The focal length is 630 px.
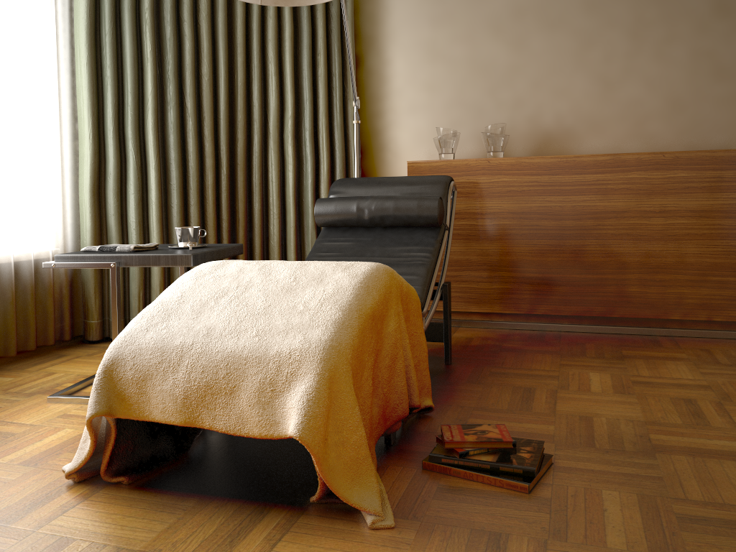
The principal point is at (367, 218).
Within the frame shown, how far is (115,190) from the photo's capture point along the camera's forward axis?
316 centimetres

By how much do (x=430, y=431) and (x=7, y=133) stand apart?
2180 millimetres

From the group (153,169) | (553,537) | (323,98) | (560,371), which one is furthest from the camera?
(323,98)

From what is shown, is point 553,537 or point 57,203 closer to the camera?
point 553,537

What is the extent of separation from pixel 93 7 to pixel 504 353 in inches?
100

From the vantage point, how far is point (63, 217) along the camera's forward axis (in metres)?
3.04

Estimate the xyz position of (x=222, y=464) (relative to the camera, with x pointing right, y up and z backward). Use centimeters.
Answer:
(-38, -65, -168)

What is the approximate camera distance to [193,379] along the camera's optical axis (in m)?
1.45

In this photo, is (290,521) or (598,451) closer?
(290,521)

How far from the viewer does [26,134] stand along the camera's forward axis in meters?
2.84

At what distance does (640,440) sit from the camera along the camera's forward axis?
1.79m

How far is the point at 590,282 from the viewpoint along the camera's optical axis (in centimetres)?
319

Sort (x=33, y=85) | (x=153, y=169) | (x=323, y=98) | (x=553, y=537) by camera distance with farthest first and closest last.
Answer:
1. (x=323, y=98)
2. (x=153, y=169)
3. (x=33, y=85)
4. (x=553, y=537)

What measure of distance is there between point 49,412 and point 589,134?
2956 mm

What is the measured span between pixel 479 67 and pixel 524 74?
27cm

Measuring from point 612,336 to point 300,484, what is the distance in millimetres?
2066

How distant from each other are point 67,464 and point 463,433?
3.42ft

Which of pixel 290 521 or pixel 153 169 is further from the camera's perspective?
pixel 153 169

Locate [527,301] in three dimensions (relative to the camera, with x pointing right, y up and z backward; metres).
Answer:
(0.83, -0.43, -3.28)

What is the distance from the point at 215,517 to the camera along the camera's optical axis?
140 centimetres

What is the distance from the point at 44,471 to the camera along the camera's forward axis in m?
1.66

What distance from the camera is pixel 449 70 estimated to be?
3.80 meters

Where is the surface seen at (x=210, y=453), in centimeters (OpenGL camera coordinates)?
(-43, -65, -175)
